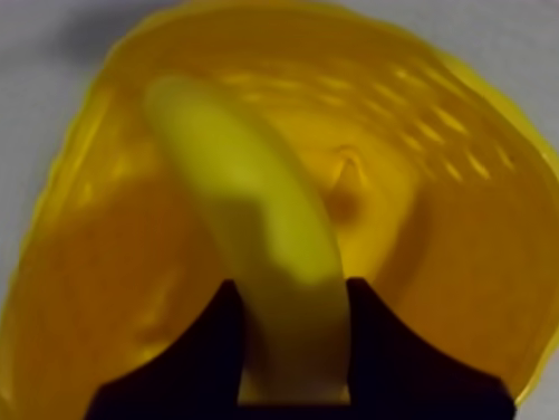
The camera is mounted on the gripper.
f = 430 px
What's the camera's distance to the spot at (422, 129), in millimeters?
Approx. 174 millimetres.

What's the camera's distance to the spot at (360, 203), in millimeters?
Approx. 220 millimetres.

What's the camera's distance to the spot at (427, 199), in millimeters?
Approx. 212 millimetres.

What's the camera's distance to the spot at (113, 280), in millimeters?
Approx. 197 millimetres.

